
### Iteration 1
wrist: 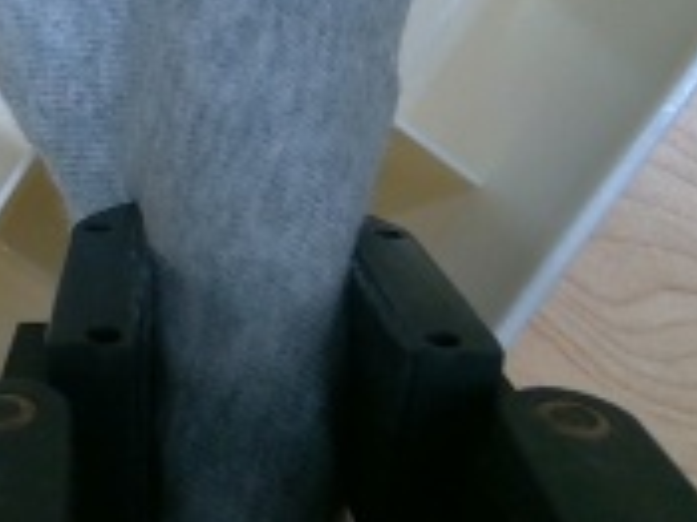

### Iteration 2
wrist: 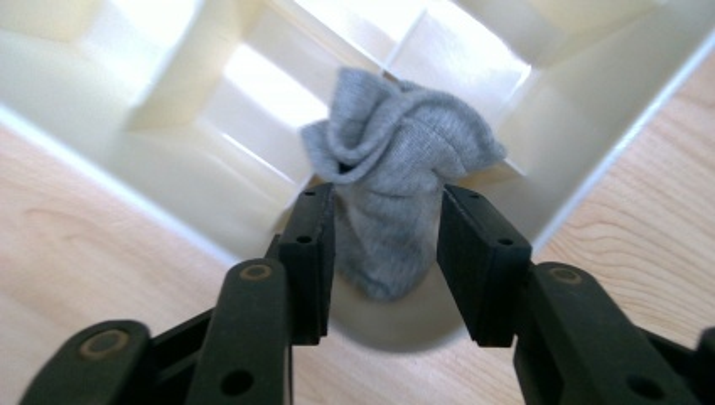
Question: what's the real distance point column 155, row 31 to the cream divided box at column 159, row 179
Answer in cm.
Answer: Looks like 8.8 centimetres.

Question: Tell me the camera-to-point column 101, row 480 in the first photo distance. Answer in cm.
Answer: It's about 7.5 centimetres away.

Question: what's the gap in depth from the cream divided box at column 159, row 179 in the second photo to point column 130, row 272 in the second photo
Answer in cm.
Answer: It's 7.5 centimetres deeper.

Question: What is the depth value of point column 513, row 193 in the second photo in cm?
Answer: Roughly 11.2 centimetres from the viewpoint.

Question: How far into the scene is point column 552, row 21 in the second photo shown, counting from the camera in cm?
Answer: Its depth is about 15.2 centimetres.

